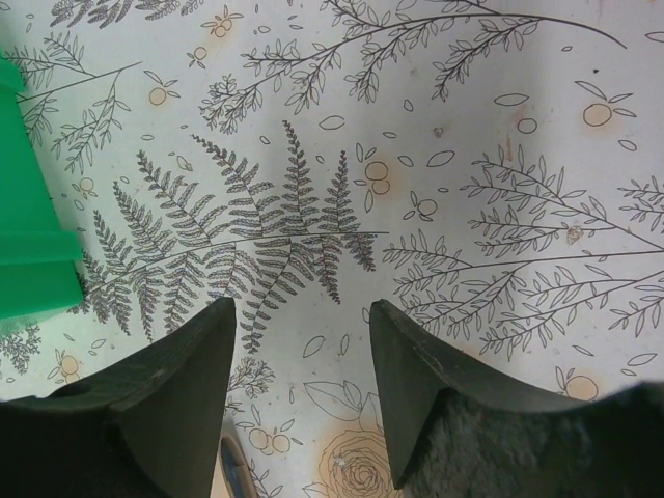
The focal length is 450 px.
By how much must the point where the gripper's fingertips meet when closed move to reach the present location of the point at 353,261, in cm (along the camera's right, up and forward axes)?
(1.9, 1.5, 3.4)

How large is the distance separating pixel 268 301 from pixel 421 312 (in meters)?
0.06

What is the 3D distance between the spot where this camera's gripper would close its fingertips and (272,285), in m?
0.04

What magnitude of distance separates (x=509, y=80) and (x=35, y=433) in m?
0.18

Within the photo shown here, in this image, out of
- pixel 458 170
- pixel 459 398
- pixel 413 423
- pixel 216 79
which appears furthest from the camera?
pixel 216 79

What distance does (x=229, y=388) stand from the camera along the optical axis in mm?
197

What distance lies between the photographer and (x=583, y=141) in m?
0.16

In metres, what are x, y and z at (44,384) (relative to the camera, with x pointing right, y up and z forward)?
(-0.149, -0.070, 0.220)

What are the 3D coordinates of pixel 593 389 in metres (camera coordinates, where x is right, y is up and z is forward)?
(0.094, -0.051, 0.165)

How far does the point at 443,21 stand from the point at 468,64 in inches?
0.76

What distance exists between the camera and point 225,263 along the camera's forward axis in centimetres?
19.5

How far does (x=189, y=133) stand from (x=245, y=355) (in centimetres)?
10.2

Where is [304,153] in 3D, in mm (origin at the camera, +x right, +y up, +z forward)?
(-12, 39, 186)

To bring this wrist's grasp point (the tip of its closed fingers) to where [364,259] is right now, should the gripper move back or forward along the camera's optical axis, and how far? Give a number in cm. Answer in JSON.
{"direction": "forward", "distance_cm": 3.3}

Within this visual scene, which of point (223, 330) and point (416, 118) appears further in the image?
point (416, 118)

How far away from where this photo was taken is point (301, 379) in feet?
0.62

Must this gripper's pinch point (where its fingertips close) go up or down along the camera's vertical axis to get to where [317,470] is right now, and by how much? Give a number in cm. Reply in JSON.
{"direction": "down", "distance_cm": 7.4}

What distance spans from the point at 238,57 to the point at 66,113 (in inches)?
3.67

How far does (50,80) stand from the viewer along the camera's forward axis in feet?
0.70

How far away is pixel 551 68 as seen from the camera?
164 mm

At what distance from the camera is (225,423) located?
19.8 centimetres

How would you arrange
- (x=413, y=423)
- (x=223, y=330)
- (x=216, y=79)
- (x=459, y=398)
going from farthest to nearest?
(x=216, y=79), (x=223, y=330), (x=413, y=423), (x=459, y=398)

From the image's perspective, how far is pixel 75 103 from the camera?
0.21 m

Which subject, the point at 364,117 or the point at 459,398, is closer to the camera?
the point at 459,398

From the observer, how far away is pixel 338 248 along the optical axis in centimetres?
18.4

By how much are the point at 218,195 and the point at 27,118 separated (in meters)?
0.12
